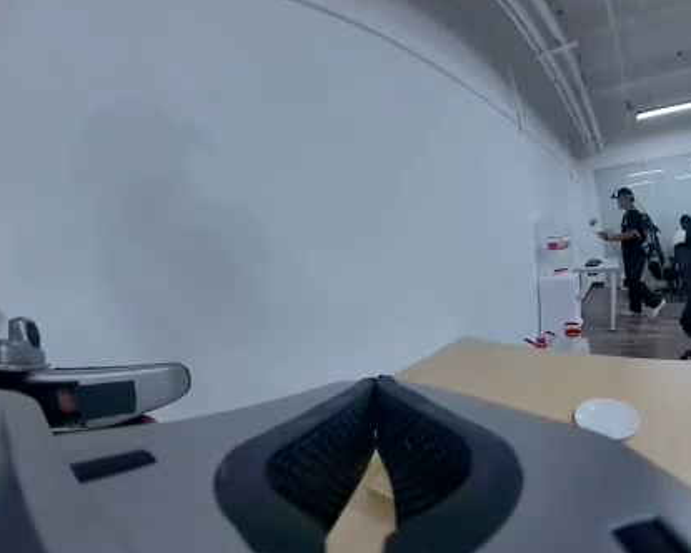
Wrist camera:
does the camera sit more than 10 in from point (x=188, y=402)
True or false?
true
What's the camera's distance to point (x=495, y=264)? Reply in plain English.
In camera coordinates, point (x=495, y=264) has a depth of 46.7 in.
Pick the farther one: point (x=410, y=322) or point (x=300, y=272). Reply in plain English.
When point (x=410, y=322) and point (x=300, y=272) are compared by camera distance, the farther is point (x=410, y=322).
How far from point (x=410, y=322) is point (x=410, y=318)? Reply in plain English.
The distance of point (x=410, y=318) from point (x=410, y=322) is about 0.5 in.
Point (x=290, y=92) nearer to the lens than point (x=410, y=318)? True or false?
true
